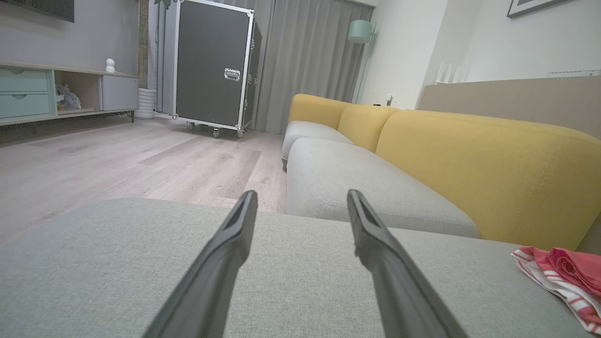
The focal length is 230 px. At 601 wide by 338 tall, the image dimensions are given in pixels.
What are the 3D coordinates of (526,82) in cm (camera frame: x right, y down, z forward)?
(100.4, -42.8, 96.6)

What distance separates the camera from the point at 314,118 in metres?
2.760

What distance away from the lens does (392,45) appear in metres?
2.421

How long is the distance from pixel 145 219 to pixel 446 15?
219.8cm

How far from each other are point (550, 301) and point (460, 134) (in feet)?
2.514

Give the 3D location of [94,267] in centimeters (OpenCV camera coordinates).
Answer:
(-22.2, 9.6, 23.9)

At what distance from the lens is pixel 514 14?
50.93 inches

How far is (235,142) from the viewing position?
2.509 meters

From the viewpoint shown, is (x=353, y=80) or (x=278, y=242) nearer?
(x=278, y=242)

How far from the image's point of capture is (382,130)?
1640 millimetres

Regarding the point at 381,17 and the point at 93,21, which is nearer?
the point at 93,21

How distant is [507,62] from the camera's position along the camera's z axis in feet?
4.352

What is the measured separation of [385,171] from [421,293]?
3.242ft

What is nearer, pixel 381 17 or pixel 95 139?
pixel 95 139

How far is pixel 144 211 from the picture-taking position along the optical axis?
0.372 meters

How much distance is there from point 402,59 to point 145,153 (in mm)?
2348

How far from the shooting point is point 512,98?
1.027 metres
